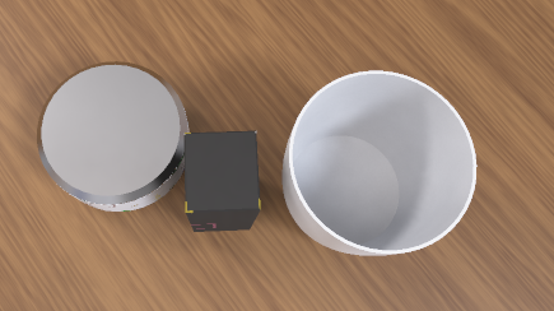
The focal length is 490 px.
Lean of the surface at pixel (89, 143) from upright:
90°
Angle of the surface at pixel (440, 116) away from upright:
1°
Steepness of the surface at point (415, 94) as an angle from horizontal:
89°
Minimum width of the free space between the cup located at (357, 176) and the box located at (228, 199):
1.4 cm
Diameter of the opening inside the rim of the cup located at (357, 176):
8.5 cm
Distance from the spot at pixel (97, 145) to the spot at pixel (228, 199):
9.3 cm
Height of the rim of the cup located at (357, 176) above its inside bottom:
7.4 cm
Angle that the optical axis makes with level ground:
73°
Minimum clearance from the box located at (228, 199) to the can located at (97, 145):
0.4 cm
